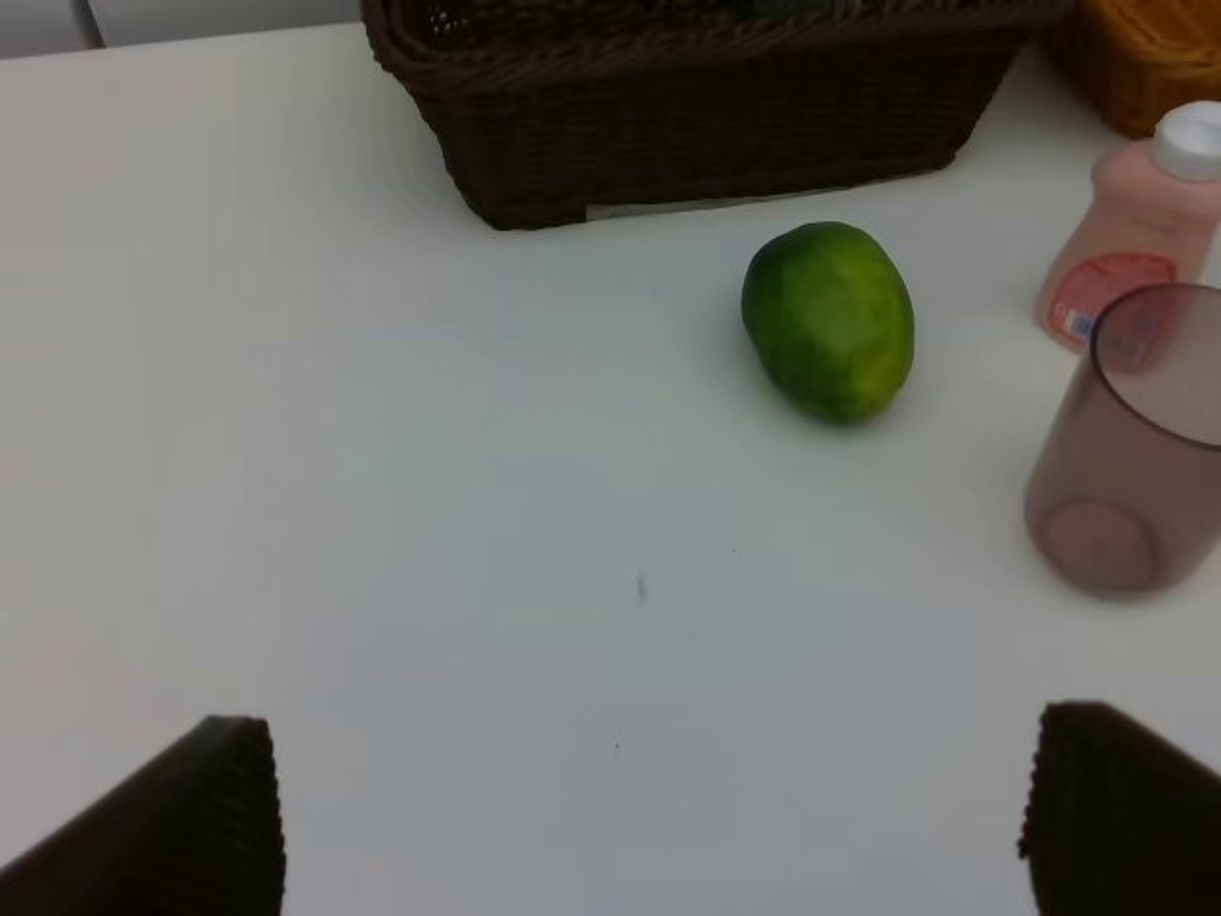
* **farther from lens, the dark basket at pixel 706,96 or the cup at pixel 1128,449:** The dark basket
